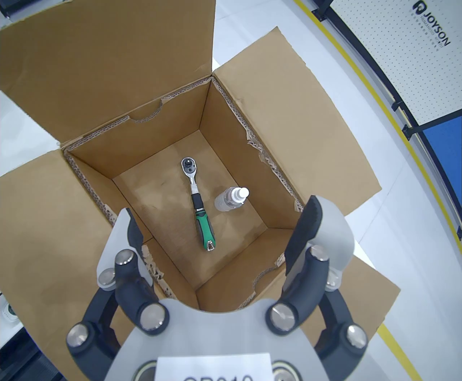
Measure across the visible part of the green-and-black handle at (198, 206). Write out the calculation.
Physical size ≈ 20.1 cm
Endpoints: (186, 157), (210, 251)
Size in pixels = sqrt((210 - 186)^2 + (251 - 157)^2) = 97 px
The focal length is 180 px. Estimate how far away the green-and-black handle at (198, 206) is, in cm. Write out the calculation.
Distance from the camera = focal length * physical size / size in pixels = 180 * 20.1 / 97 = 37.3 cm
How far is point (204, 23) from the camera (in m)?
0.179
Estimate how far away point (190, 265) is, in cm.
36.1
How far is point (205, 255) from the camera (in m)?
0.372
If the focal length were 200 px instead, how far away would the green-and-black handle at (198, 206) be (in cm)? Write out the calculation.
Distance from the camera = focal length * physical size / size in pixels = 200 * 20.1 / 97 = 41.4 cm
